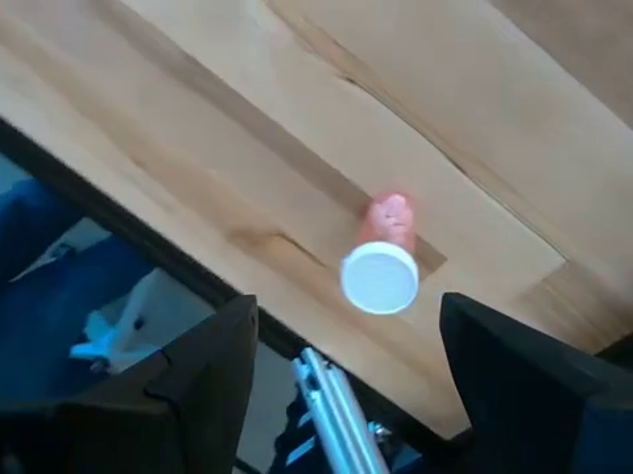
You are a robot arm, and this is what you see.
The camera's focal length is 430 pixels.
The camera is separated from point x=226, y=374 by 7.7 cm.
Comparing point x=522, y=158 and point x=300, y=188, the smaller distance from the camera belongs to point x=522, y=158.
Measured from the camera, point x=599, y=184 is 17.6 cm away.
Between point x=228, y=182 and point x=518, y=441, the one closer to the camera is point x=518, y=441.
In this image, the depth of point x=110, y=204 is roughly 23.4 cm.
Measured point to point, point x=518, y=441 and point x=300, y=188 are 15.1 cm apart.
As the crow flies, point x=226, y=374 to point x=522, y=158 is 15.4 cm.
